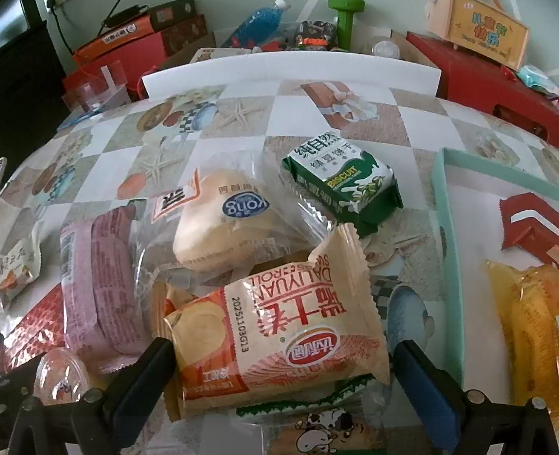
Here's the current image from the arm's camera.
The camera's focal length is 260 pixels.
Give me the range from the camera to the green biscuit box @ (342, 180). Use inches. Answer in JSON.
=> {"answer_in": 5.7}
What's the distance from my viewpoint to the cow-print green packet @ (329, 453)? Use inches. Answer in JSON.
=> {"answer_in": 2.7}
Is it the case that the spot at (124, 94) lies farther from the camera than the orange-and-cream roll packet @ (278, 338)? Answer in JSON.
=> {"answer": true}
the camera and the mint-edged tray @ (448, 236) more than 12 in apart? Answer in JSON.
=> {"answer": false}
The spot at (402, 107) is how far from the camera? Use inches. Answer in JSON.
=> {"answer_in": 8.9}
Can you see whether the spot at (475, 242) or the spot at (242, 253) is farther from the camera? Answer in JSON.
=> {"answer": "spot at (475, 242)"}
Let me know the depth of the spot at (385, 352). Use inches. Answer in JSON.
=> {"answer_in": 3.4}
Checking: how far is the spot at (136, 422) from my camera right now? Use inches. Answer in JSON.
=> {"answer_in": 2.3}
